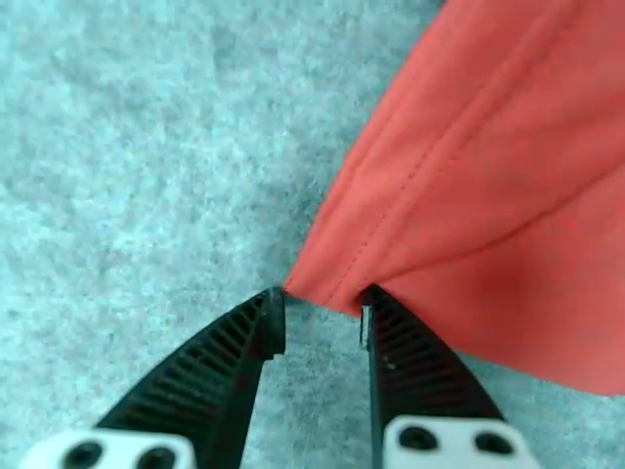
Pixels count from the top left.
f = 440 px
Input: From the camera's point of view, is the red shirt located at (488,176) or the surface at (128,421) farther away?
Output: The red shirt located at (488,176)
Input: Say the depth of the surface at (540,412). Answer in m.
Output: Approx. 0.148 m
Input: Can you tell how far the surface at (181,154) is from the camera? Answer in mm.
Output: Approx. 118 mm
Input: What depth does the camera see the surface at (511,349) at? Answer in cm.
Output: Approx. 13.3 cm
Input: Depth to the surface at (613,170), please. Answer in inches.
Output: Approx. 4.7 in
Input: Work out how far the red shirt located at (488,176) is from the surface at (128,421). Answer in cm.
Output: Approx. 10.2 cm
